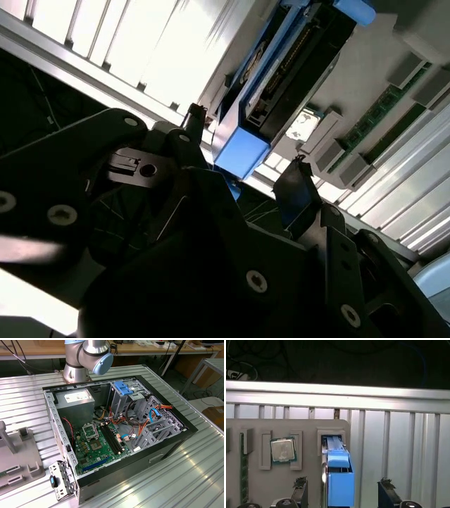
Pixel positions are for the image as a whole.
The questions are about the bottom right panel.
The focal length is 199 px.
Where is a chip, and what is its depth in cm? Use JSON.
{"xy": [283, 450], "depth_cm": 29.3}
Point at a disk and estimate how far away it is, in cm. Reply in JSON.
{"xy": [340, 480], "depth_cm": 15.4}
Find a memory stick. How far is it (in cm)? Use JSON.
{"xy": [243, 460], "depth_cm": 28.7}
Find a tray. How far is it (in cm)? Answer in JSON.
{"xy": [257, 430], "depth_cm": 30.3}
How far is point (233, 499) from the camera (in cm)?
30.5
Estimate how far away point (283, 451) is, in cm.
29.3
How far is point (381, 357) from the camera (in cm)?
111.9
